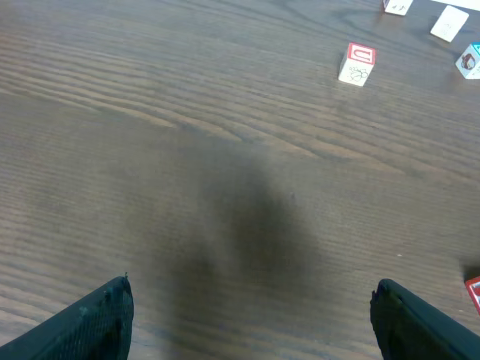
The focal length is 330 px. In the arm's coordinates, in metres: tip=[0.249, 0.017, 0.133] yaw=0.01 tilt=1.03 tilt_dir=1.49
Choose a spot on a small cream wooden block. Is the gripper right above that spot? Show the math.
Small cream wooden block: pixel (358, 61)
Going straight down, the gripper lands at: (221, 345)
Offset right in the picture ≈ 0.129 m
Offset up in the picture ≈ 0.270 m
Picture right, in the arm's axes = (cos(yaw), sin(yaw)) = (cos(0.01), sin(0.01)) = (1.000, 0.010)
Picture up, in the arm's axes = (-sin(yaw), cos(yaw)) = (-0.010, 1.000)
Move = offset right * picture right + offset up * picture up = 0.129 * (1.000, 0.010) + 0.270 * (-0.010, 1.000) = (0.126, 0.271) m
Goal = tip + move = (0.249, 0.017) + (0.126, 0.271) = (0.375, 0.288) m
Distance to move = sqrt(0.126^2 + 0.271^2) = 0.299 m
Lined up (within 0.02 m)? 0.299 >= 0.02, so no
